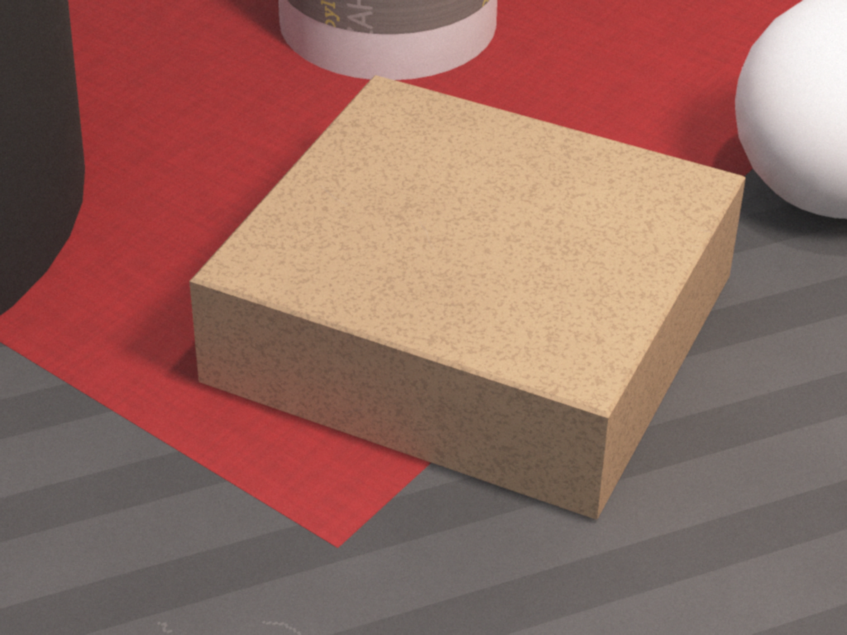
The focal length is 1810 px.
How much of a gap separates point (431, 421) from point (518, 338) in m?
0.026

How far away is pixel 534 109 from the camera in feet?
1.633

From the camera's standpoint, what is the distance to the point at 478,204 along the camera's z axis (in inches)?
16.27

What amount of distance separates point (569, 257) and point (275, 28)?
0.165 m

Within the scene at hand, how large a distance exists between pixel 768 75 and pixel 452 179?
0.082m

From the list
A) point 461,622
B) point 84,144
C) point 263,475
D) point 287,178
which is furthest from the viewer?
point 84,144

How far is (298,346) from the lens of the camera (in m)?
0.390

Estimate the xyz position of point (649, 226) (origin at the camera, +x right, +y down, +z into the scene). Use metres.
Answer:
(0.051, -0.021, 0.408)

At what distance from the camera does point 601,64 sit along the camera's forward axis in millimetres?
515

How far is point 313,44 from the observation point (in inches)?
20.05

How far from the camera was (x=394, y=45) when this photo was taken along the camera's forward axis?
0.500 m

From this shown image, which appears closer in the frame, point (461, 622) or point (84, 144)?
point (461, 622)

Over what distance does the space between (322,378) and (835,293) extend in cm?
13.2

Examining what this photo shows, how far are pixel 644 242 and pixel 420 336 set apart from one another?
0.195ft

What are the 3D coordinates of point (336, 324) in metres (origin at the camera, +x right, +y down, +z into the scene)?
(-0.018, 0.001, 0.381)

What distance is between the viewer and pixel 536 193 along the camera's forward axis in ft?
1.367

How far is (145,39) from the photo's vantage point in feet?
1.713

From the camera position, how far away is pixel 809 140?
0.430 m

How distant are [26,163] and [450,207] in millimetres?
99

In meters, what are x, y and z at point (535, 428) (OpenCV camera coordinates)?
(0.023, 0.023, 0.373)

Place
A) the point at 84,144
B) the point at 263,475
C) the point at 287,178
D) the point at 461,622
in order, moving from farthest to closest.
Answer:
the point at 84,144 → the point at 287,178 → the point at 263,475 → the point at 461,622

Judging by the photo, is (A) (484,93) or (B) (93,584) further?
(A) (484,93)
